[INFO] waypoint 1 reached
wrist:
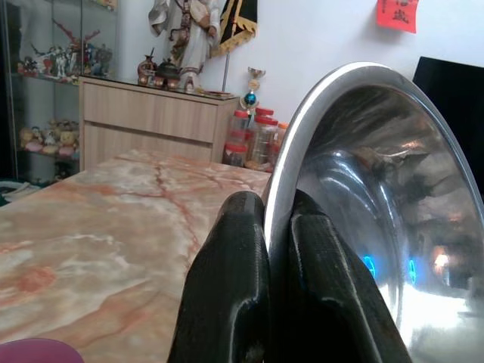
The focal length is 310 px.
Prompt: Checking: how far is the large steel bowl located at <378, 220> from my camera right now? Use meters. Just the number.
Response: 0.175

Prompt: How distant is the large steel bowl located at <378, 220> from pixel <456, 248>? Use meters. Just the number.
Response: 0.045

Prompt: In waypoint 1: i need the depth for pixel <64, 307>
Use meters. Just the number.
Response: 0.315

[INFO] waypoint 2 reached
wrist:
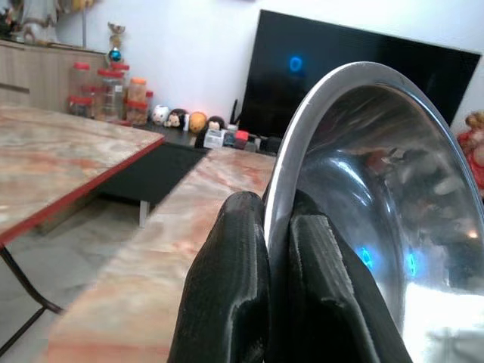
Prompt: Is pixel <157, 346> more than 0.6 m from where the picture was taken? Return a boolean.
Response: False

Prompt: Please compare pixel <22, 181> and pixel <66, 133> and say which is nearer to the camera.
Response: pixel <22, 181>

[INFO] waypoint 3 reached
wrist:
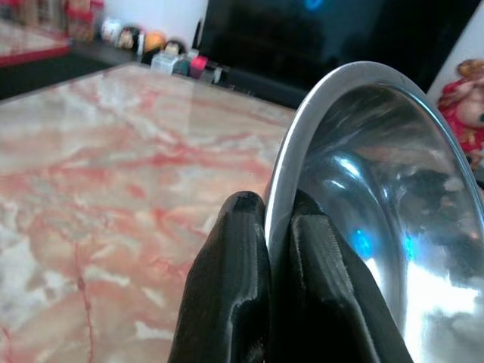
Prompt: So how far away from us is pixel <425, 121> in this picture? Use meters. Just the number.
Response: 0.151

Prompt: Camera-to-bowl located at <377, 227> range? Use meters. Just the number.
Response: 0.174

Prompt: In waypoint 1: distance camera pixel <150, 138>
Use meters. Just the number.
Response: 1.241

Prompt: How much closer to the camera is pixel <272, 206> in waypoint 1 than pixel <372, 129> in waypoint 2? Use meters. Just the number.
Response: 0.076

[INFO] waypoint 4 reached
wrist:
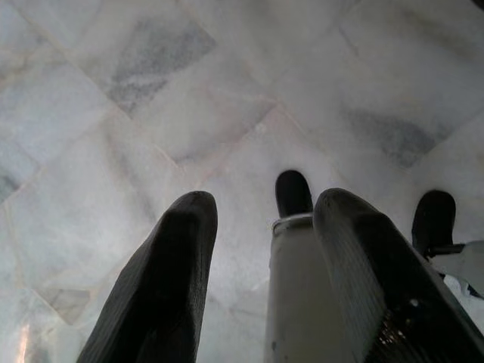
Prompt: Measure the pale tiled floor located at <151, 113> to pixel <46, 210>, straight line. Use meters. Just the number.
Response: 0.347

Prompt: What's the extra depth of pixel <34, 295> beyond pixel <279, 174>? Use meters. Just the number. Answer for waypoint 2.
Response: 0.916

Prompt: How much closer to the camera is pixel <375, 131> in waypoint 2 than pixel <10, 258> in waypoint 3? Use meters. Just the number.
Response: 0.084

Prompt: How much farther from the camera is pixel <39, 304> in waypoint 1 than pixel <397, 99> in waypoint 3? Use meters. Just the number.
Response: 0.177

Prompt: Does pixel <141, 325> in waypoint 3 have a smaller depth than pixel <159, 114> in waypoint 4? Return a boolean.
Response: True

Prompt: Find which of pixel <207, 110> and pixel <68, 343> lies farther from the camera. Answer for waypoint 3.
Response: pixel <207, 110>

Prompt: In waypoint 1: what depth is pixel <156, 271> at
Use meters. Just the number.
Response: 0.394

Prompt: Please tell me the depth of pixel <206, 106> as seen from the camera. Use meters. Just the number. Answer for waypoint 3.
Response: 0.649

